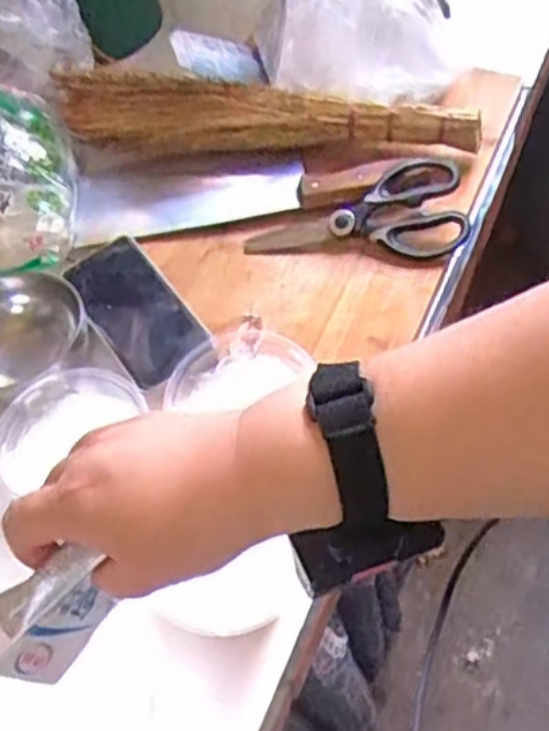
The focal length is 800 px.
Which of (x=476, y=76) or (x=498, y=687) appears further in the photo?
(x=498, y=687)

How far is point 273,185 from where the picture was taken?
80.4 centimetres

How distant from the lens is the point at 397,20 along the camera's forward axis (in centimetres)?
74.6

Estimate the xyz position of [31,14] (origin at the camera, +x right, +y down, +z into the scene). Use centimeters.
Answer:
(-24.1, -34.9, 80.1)

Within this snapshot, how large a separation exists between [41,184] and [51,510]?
49.5 centimetres

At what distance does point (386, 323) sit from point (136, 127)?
328 millimetres

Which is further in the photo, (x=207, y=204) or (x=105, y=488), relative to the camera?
(x=207, y=204)

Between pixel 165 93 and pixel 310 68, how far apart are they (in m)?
0.157

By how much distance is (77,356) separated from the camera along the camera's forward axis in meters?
0.667

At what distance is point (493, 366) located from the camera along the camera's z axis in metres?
0.306

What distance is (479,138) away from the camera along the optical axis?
757 mm

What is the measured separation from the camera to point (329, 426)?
0.322m

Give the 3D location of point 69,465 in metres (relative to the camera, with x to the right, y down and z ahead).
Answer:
(-0.091, 0.045, 0.357)

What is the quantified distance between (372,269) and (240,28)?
0.373 meters

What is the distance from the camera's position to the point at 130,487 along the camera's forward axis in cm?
34.0

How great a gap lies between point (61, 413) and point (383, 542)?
0.341 metres

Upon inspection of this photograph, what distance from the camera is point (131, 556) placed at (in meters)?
0.341

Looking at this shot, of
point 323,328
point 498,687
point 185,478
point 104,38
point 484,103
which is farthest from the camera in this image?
point 498,687

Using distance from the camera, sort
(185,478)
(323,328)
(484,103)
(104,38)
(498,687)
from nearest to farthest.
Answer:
1. (185,478)
2. (323,328)
3. (484,103)
4. (104,38)
5. (498,687)

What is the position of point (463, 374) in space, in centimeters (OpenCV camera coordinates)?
(7.3, 0.3, 30.8)

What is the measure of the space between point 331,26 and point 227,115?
14.1 centimetres

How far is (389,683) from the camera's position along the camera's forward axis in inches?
49.98
